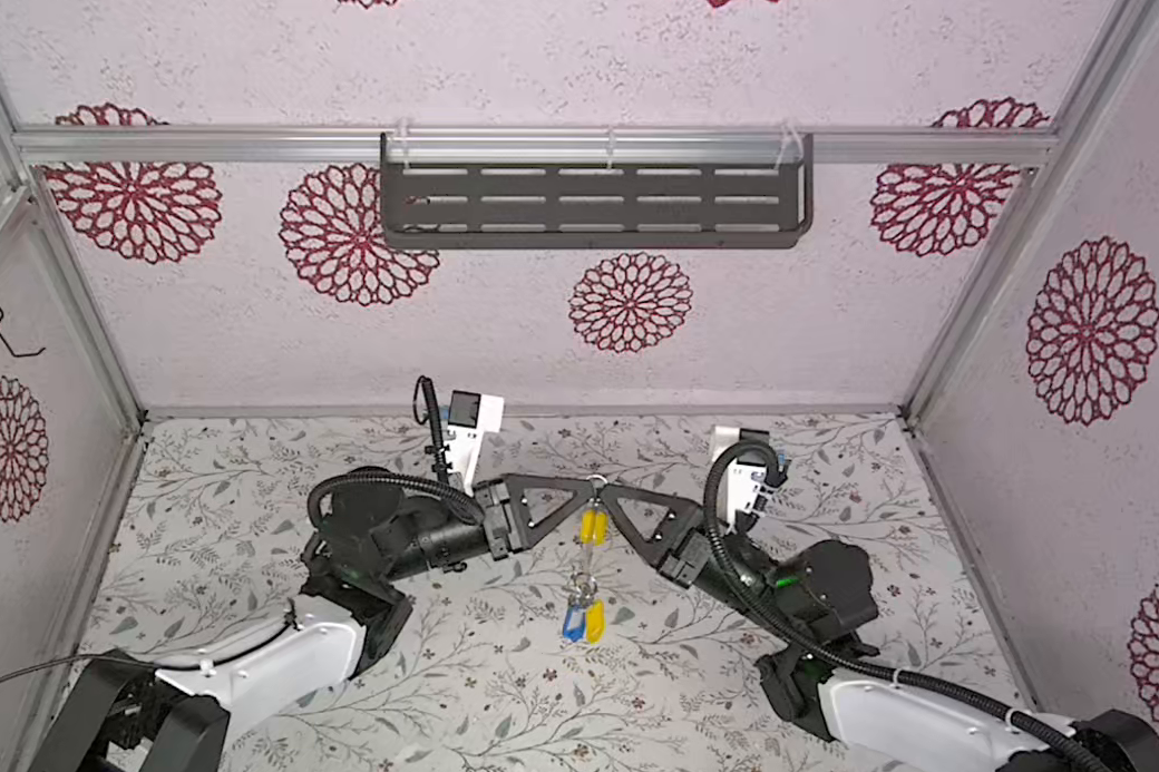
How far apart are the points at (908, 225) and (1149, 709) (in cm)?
61.6
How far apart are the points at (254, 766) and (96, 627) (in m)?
0.285
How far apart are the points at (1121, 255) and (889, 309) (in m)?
0.290
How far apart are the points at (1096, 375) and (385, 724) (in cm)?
89.0
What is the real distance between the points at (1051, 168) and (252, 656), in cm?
102.6
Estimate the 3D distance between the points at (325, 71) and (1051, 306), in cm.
89.5
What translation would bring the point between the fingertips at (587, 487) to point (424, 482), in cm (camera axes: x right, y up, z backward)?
-13.2, 0.2, 16.2
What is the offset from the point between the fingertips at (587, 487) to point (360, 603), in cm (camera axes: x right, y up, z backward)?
-19.1, -9.4, 5.9
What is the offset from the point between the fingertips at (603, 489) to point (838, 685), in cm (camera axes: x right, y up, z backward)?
16.6, -15.0, 10.0
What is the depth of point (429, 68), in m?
0.896
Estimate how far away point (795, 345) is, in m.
1.205
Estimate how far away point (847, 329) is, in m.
1.180
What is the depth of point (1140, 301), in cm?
86.4
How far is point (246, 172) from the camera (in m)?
0.991
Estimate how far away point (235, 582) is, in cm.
105.6
